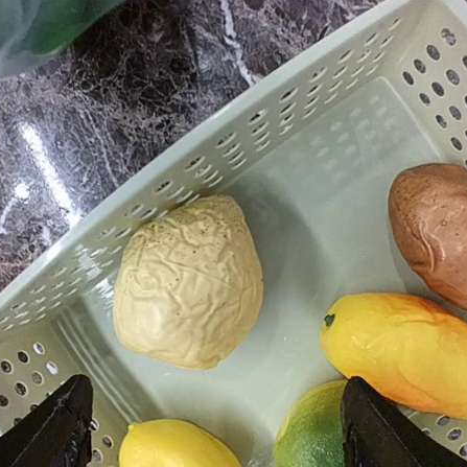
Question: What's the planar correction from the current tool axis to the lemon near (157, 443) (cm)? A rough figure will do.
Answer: It's 3 cm to the left and 9 cm down.

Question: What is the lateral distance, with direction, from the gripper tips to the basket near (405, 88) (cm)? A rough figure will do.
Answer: Maybe 11 cm to the right.

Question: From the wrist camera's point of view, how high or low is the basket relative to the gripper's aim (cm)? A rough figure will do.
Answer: Shift 8 cm up to line up.

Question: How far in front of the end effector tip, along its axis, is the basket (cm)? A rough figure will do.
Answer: That'd be 13 cm.

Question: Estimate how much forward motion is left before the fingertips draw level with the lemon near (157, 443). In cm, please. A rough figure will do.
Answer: 3 cm ahead.

